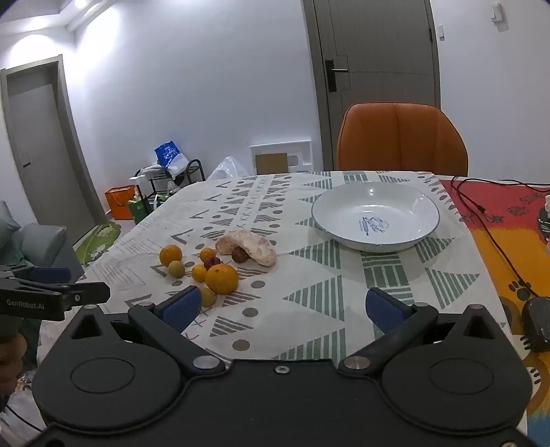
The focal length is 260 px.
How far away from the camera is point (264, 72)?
61.38 inches

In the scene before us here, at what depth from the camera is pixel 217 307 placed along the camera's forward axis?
30.1cm

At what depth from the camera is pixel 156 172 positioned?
1.960 meters

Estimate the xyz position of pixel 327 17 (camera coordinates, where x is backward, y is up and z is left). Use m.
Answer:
(-1.259, 1.392, -0.296)

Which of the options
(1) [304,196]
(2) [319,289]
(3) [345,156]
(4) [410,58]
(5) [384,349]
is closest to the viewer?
(5) [384,349]

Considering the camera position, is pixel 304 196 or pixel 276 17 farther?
pixel 276 17

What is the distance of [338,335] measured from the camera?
245mm

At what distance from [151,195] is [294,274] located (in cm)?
224.7

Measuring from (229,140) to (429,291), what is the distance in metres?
1.868

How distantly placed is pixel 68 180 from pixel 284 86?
2340 mm

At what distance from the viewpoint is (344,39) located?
1.324 m

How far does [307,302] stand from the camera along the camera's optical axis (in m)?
0.292

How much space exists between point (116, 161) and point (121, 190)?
0.328 meters

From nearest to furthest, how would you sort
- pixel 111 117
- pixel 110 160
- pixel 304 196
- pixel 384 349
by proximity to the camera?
pixel 384 349 → pixel 304 196 → pixel 111 117 → pixel 110 160

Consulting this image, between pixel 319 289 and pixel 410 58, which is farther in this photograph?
pixel 410 58

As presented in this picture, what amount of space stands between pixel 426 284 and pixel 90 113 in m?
3.006

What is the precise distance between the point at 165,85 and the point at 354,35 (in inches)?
58.59

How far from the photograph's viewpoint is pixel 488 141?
893 millimetres

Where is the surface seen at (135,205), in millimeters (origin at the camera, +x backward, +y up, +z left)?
(-2097, 204, 1359)

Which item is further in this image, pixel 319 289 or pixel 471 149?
pixel 471 149

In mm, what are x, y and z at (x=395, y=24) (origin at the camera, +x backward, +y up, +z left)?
(-1180, 1346, -751)

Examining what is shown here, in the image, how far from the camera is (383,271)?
12.47 inches

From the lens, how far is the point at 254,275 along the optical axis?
0.346 m
